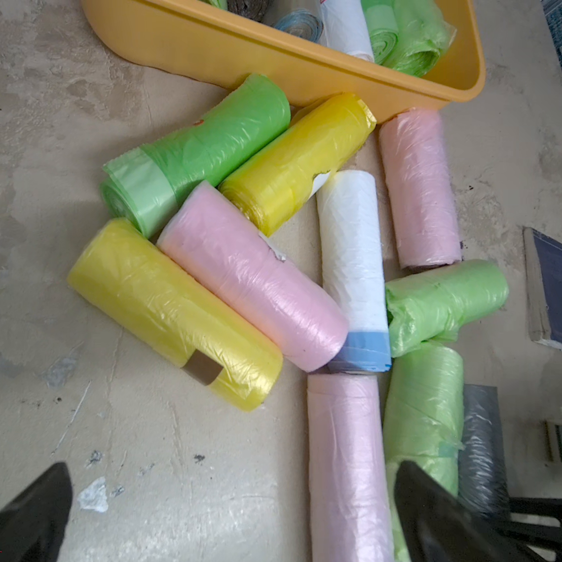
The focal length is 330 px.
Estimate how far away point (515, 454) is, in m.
0.322
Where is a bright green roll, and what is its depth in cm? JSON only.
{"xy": [439, 299], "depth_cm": 25.5}
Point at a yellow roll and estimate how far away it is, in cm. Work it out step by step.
Pixel: (124, 276)
Edges: (88, 244), (267, 394)
Apparent size = √((267 - 88)² + (394 - 244)²) = 234 px
Actual size ≈ 12.5 cm
Distance = focal length × actual size / apparent size = 330 × 12.5 / 234 = 17.6 cm
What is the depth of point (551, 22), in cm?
57.6
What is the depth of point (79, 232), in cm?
21.1
